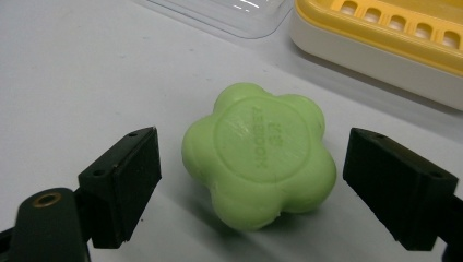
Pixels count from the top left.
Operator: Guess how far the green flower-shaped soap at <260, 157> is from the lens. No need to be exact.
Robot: 0.09 m.
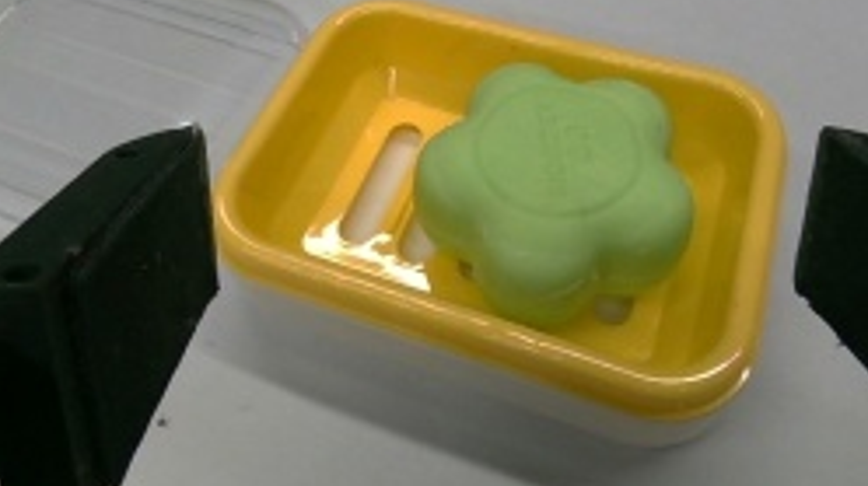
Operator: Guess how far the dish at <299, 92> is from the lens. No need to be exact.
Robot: 0.21 m.
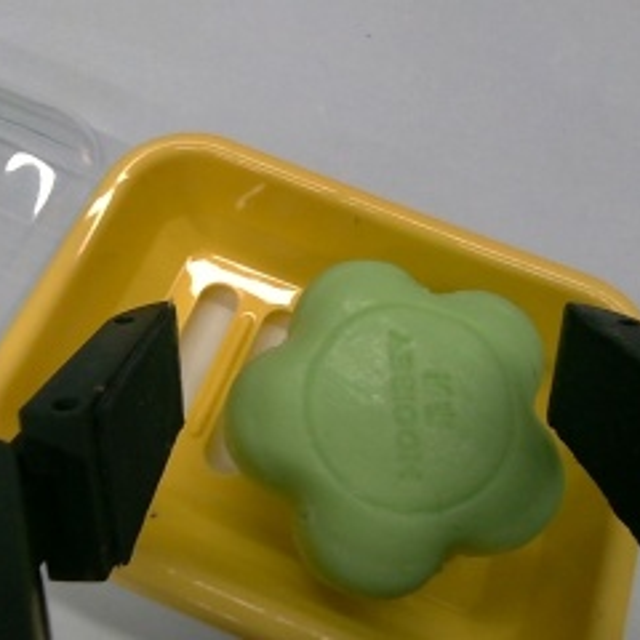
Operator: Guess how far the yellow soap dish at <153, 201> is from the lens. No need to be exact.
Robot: 0.14 m.
